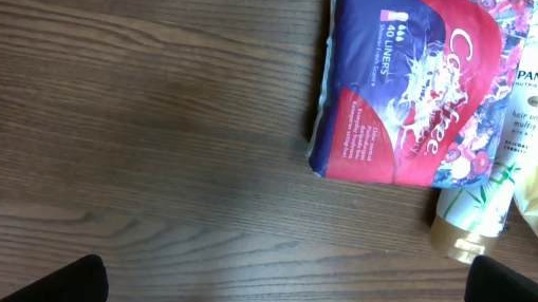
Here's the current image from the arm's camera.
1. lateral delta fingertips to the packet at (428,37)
right by 9.1 centimeters
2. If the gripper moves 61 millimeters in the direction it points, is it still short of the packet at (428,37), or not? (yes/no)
yes
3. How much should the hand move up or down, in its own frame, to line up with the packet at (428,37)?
up by 4.4 centimeters
